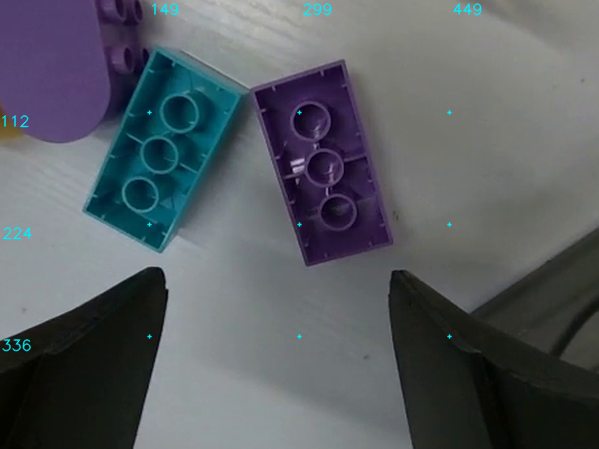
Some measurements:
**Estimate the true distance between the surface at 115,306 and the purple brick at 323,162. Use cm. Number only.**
8.6

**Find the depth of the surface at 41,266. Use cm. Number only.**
21.1

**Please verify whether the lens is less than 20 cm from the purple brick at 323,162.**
yes

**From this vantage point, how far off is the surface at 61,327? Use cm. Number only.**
9.7

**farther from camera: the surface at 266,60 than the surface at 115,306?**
yes

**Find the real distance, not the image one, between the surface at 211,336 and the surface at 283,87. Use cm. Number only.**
11.0

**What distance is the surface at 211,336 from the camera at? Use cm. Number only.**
21.6

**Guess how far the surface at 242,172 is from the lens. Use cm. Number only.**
19.3

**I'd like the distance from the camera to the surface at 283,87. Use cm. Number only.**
16.4

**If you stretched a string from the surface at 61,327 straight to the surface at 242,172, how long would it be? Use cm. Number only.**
10.6

